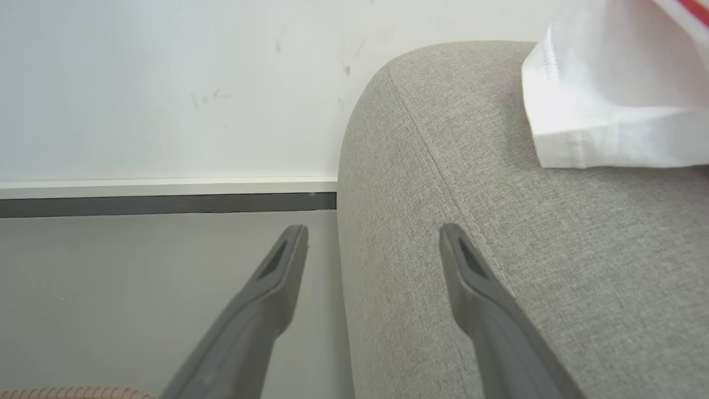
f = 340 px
<question>Any idea how far pixel (x=464, y=197) is from pixel (x=386, y=345)? Give it in cm. Tell me briefly.</question>
<answer>The distance separating pixel (x=464, y=197) and pixel (x=386, y=345) is roughly 8.4 cm.</answer>
<question>Any idea how far pixel (x=285, y=120) is from pixel (x=141, y=264)? Give it in cm. Tell me briefly.</question>
<answer>The distance separating pixel (x=285, y=120) and pixel (x=141, y=264) is roughly 29.7 cm.</answer>
<question>Any idea how far pixel (x=337, y=58) is from pixel (x=183, y=232)? Give it in cm. Tell me briefly.</question>
<answer>The distance separating pixel (x=337, y=58) and pixel (x=183, y=232) is roughly 35.9 cm.</answer>
